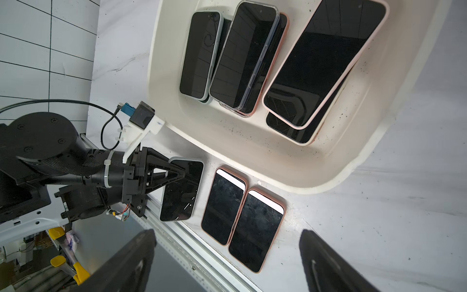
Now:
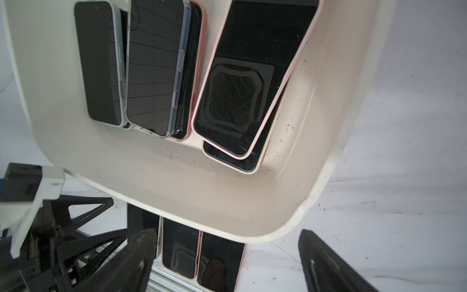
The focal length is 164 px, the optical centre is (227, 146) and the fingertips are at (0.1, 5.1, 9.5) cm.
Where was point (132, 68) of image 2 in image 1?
[223, 57]
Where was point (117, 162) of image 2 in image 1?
[192, 123]
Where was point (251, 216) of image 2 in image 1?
[299, 178]
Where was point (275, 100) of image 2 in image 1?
[335, 86]
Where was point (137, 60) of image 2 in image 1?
[226, 53]
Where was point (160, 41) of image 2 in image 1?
[243, 44]
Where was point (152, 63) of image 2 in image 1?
[233, 58]
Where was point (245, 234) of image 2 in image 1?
[294, 185]
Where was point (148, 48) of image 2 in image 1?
[235, 46]
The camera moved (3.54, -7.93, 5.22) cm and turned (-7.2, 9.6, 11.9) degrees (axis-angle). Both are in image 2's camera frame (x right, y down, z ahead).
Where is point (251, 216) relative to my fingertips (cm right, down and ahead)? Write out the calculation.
Match in image 1: (299, 178)
Lens distortion: small
With the camera's turn undone = (299, 178) rotated by (7.2, -9.6, -11.9) degrees = (270, 144)
Disparity in y = 144 - 216 = -72 px
Pixels from centre = 144 - 146 = -2 px
Depth = (focal length * move down - pixels from centre * move ahead) / disparity = (164 * (-7.93) - (-2) * 5.22) / (-72) = (-1300.52 - (-10.44)) / (-72) = -1290.08 / (-72) = 17.9 cm
Right of the camera: about 2.6 cm
Down from the camera: about 7.2 cm
Offset = (right, down, depth) - fingertips = (2.6, 7.2, 17.9) - (0.1, 5.1, 9.5) = (2.5, 2.1, 8.4) cm
Would the fingertips close on that exact spot? no
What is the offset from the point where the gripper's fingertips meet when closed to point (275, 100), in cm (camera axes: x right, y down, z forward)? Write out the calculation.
Match in image 1: (335, 86)
Lens distortion: small
With the camera's turn undone = (335, 86) rotated by (7.2, -9.6, -11.9) degrees = (289, 50)
Disparity in y = 50 - 100 = -50 px
Pixels from centre = 50 - 146 = -96 px
Depth = (focal length * move down - pixels from centre * move ahead) / disparity = (164 * (-7.93) - (-96) * 5.22) / (-50) = (-1300.52 - (-501.12)) / (-50) = -799.4 / (-50) = 16.0 cm
Right of the camera: about 4.7 cm
Down from the camera: about -4.2 cm
Offset = (right, down, depth) - fingertips = (4.7, -4.2, 16.0) - (0.1, 5.1, 9.5) = (4.6, -9.3, 6.5) cm
Would the fingertips close on that exact spot? no
